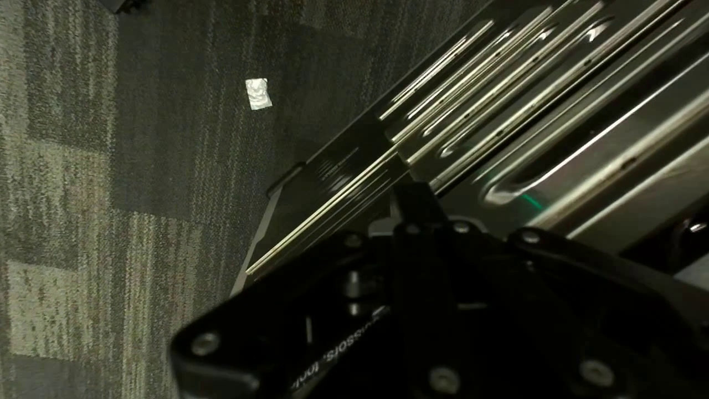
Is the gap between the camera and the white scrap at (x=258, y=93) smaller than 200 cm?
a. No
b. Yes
b. Yes
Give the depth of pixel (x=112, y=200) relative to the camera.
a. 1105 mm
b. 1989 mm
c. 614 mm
a. 1105 mm
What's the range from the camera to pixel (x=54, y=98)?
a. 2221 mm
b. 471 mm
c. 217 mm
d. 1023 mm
d. 1023 mm
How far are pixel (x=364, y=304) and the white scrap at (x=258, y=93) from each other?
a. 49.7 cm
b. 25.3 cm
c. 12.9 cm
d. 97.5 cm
d. 97.5 cm
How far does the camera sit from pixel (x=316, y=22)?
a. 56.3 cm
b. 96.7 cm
b. 96.7 cm
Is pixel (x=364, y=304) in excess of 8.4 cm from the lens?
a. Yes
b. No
a. Yes
